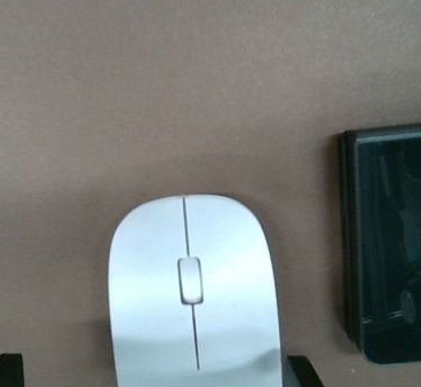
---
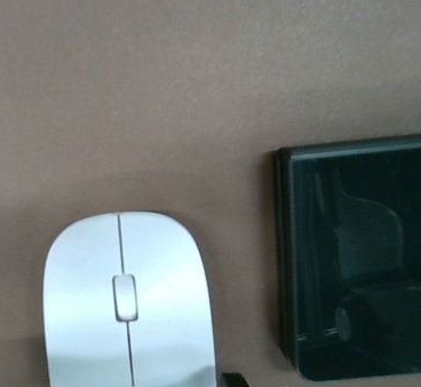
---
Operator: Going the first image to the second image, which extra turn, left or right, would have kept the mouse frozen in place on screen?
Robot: left
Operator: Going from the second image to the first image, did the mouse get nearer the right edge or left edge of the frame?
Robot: right edge
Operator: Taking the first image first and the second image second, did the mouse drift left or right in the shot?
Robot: left
